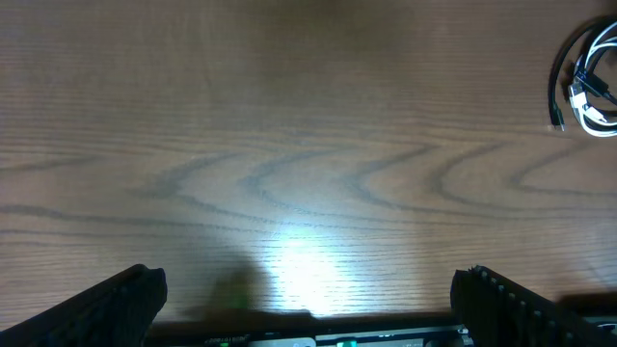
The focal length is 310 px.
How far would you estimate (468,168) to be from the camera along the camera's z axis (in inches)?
14.06

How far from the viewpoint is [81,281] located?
0.344 meters

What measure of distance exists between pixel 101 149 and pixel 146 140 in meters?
0.048

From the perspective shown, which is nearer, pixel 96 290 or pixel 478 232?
pixel 96 290

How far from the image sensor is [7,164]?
32.3 cm

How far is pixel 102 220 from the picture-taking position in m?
0.337

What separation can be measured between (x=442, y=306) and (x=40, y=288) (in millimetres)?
460

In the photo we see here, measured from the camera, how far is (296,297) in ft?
1.189

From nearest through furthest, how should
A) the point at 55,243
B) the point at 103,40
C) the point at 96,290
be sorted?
1. the point at 96,290
2. the point at 103,40
3. the point at 55,243

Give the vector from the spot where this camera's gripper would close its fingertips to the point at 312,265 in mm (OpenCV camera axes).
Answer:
(3, 72, 264)

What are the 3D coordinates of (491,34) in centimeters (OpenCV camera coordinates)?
(19.8, -15.3, 34.0)

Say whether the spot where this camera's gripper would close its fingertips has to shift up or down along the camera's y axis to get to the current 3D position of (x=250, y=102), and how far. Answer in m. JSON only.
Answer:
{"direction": "up", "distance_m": 0.109}

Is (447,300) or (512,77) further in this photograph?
(447,300)

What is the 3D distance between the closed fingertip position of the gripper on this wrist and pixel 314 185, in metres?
0.253

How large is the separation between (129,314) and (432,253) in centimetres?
34.7

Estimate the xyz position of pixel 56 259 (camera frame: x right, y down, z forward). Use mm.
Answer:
(-279, 94, 339)

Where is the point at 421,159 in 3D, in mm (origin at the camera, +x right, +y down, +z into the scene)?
(125, -16, 352)

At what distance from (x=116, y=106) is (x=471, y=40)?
387 mm

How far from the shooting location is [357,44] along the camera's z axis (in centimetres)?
33.2

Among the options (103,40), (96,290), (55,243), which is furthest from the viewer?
(55,243)

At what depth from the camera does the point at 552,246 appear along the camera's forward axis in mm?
376

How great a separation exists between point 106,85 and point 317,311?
1.109ft

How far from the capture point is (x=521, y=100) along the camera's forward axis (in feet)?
1.153

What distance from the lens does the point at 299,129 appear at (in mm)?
339

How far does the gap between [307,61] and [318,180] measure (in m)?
0.128

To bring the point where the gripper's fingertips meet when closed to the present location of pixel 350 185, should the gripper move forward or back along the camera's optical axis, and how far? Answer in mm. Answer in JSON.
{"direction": "forward", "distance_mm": 255}

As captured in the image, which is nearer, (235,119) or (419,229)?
(235,119)
